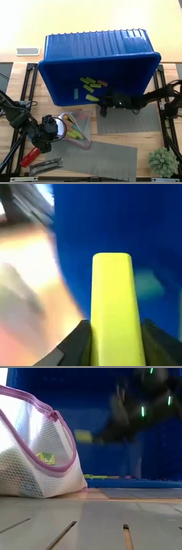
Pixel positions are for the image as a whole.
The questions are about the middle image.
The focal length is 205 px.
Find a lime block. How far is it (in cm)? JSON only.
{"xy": [112, 313], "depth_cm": 9.9}
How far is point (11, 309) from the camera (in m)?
0.266
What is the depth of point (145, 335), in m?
0.088
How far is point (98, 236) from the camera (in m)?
0.317
